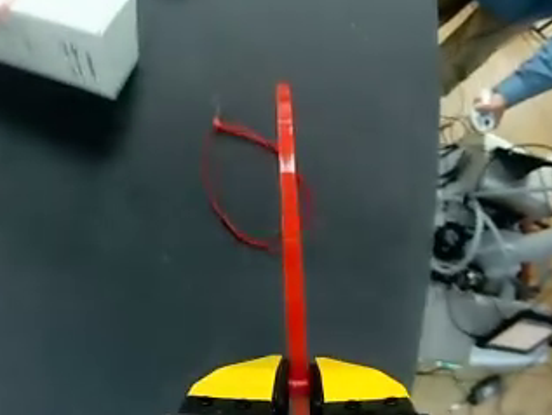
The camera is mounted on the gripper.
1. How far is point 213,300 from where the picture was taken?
33.3 cm.
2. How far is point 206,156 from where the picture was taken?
36.4 cm.
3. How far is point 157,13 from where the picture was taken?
38.9 cm.
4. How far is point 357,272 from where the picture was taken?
38.0 cm.
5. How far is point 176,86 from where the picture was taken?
37.3 cm.
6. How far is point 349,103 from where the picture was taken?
42.9 cm.
